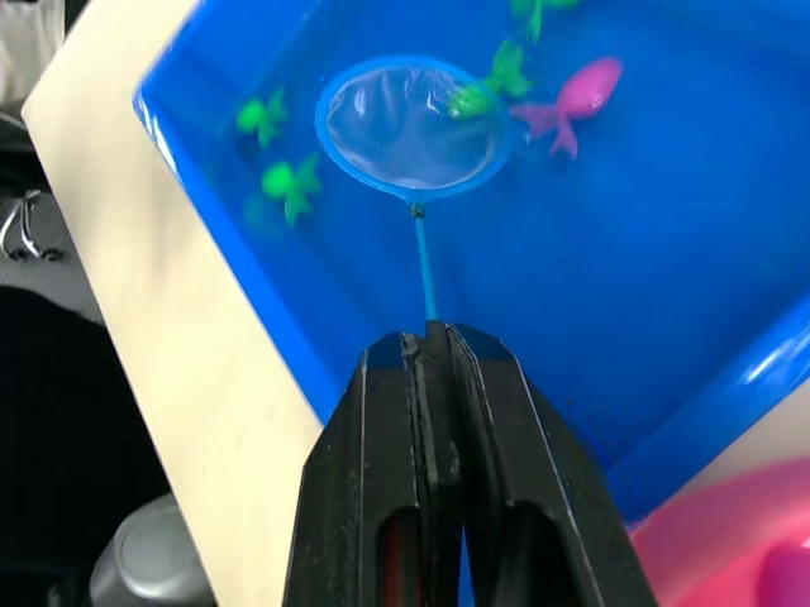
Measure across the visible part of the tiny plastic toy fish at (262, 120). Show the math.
True size: about 2.7 cm
Edges: (240, 131), (285, 111)
Size in pixels = sqrt((285 - 240)^2 + (131 - 111)^2) = 49 px
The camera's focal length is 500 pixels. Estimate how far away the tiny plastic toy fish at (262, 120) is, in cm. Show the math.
Distance = focal length * true size / size in pixels = 500 * 2.7 / 49 = 27.6 cm
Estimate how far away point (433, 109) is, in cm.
18.5
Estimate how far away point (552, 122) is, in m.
0.19
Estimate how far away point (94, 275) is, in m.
0.38
